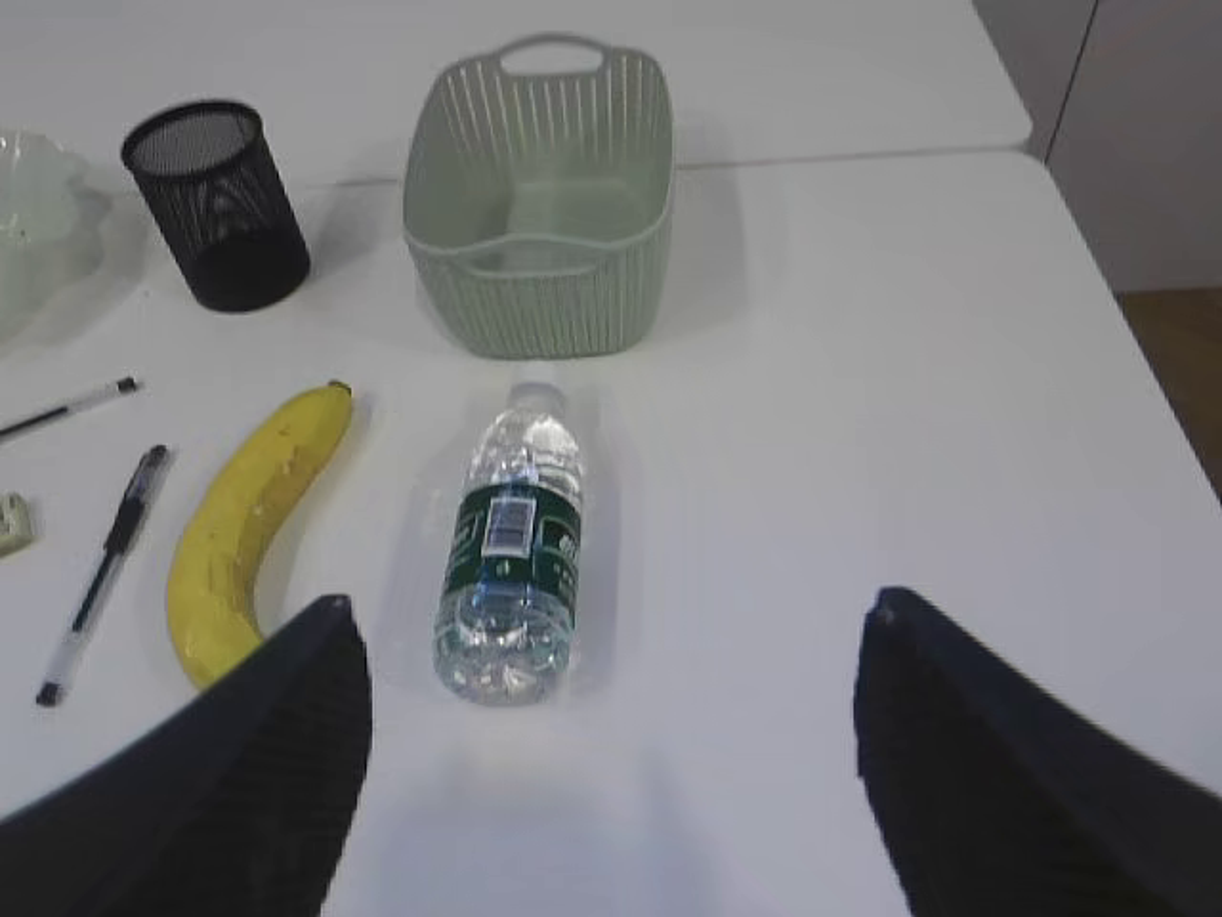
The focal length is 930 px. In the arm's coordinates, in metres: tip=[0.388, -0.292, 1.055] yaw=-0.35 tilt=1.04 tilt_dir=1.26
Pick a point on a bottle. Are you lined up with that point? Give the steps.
Bottle: at (503, 635)
Where the gripper would land if lowered straight down: below the image
Gap right in the image ≈ -0.054 m
Gap up in the image ≈ 0.104 m
Image right, in the arm's axes = (cos(yaw), sin(yaw)) = (cos(-0.35), sin(-0.35)) = (0.939, -0.343)
Image up, in the arm's axes = (-sin(yaw), cos(yaw)) = (0.343, 0.939)
Move = gap right · image right + gap up · image up = -0.054 · (0.939, -0.343) + 0.104 · (0.343, 0.939) = (-0.015, 0.116) m
Goal = tip + move = (0.388, -0.292) + (-0.015, 0.116) = (0.373, -0.176) m
Distance to move = √((-0.015)² + 0.116²) = 0.117 m
Lined up (within 0.02 m)? 0.117 ≥ 0.02, so no
